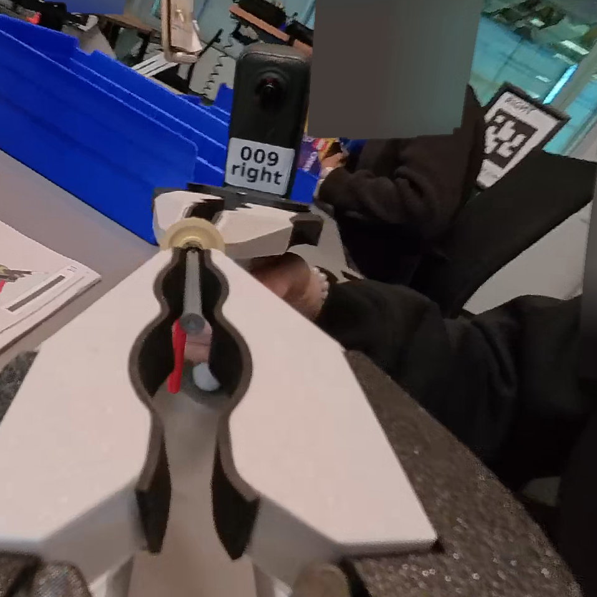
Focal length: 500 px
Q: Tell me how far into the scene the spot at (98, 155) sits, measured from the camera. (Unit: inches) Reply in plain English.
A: The estimated depth of the spot at (98, 155) from the camera is 16.9 in.
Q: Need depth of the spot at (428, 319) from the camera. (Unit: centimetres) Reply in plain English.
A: Relative to the camera, the spot at (428, 319) sits at a depth of 40.1 cm.
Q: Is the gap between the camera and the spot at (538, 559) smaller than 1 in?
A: No.
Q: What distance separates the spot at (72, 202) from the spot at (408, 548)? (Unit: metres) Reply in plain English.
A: From the spot at (72, 202) to the spot at (408, 548) it is 0.450 m.
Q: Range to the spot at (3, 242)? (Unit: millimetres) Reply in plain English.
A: The spot at (3, 242) lies at roughly 318 mm from the camera.
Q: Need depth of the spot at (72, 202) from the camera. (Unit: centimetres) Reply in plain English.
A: The range from the camera to the spot at (72, 202) is 43.7 cm.
